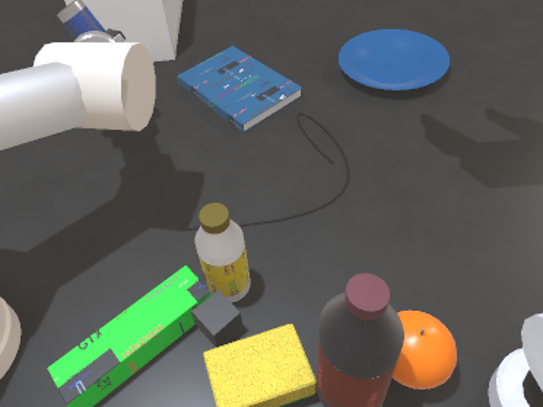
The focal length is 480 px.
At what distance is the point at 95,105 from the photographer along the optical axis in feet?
1.575

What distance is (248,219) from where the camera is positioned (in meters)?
0.647

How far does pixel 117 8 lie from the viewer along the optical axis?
0.801 metres

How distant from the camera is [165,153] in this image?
73.3 centimetres

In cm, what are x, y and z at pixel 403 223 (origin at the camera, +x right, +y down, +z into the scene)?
(16.3, 2.3, 63.3)

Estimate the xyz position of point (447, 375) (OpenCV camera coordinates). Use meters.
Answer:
(0.157, 0.155, 0.476)

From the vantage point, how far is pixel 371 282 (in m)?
0.365

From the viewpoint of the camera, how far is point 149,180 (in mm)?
699

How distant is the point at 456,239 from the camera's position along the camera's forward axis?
0.616 metres

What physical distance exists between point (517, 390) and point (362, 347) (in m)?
0.186

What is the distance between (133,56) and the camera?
48.9 centimetres

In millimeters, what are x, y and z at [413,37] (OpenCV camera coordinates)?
(247, -294, 860)

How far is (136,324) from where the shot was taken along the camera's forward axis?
516 millimetres
